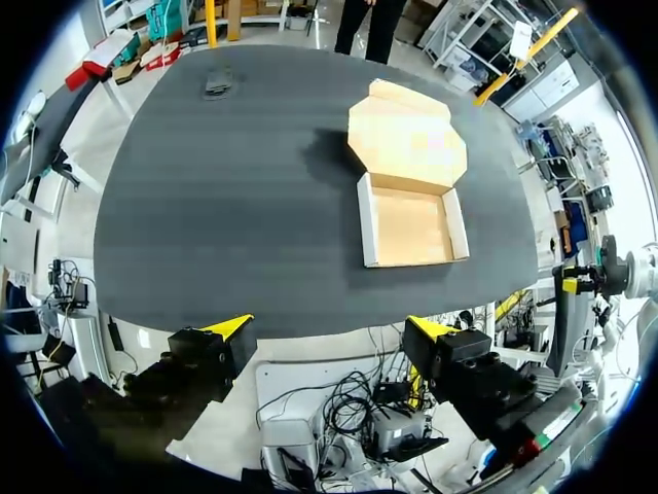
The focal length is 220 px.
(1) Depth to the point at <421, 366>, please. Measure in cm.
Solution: 8.3 cm
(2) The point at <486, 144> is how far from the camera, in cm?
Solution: 52.1 cm
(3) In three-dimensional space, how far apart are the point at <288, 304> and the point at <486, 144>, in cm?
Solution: 73.4 cm
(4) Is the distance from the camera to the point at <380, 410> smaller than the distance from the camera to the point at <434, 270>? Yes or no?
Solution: no
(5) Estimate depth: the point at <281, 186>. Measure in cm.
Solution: 32.4 cm
